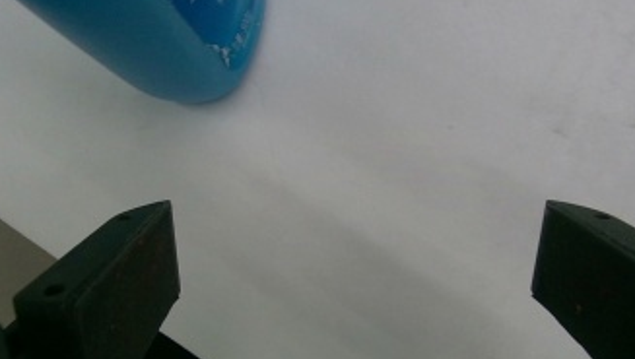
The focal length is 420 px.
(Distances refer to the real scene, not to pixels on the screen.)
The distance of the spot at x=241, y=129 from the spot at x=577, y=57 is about 5 inches.
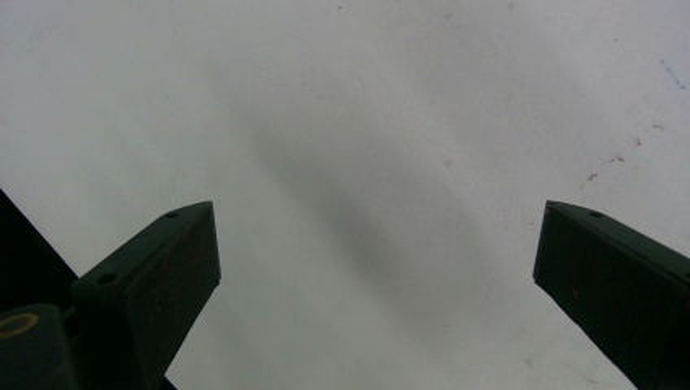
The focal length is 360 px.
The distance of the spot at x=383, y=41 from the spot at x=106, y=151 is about 5 inches.
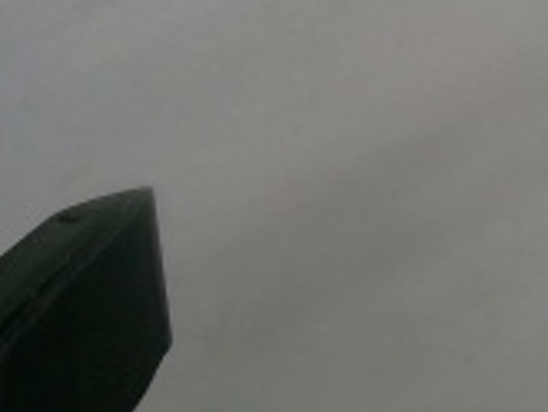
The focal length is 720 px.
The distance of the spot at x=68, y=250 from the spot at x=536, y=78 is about 5 inches.
